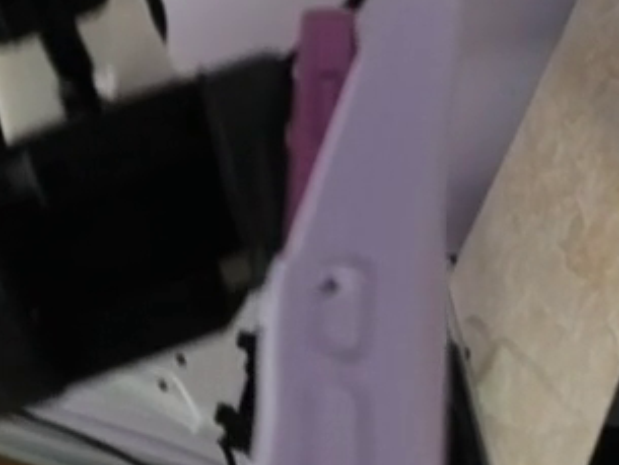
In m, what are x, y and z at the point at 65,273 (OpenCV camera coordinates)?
(-0.065, 0.011, 0.273)

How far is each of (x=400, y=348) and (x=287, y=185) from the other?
143 mm

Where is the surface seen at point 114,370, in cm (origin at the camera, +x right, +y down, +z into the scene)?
(-5.2, 3.7, 27.6)

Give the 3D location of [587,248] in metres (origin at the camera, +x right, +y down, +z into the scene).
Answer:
(0.154, 0.010, 0.563)

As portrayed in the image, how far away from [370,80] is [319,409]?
0.051m

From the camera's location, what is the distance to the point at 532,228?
2.168 feet

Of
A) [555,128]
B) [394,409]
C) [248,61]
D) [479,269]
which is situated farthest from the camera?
[479,269]

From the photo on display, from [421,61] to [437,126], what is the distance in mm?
15

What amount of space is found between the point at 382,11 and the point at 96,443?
0.833 metres

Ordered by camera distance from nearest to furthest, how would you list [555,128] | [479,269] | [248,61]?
[248,61], [555,128], [479,269]

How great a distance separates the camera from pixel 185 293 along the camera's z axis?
0.270 meters

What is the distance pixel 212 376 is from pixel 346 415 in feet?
1.798

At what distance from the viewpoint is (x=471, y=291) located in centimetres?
74.6

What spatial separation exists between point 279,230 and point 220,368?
41.8cm

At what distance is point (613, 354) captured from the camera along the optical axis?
492mm

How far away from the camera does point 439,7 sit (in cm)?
12.6

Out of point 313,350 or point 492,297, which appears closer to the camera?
point 313,350

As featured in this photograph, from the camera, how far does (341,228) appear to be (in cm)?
8.5

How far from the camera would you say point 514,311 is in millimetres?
646

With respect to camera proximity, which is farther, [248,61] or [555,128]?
[555,128]

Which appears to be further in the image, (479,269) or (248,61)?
(479,269)

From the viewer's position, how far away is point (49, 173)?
25.9 centimetres

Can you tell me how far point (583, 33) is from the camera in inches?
26.84
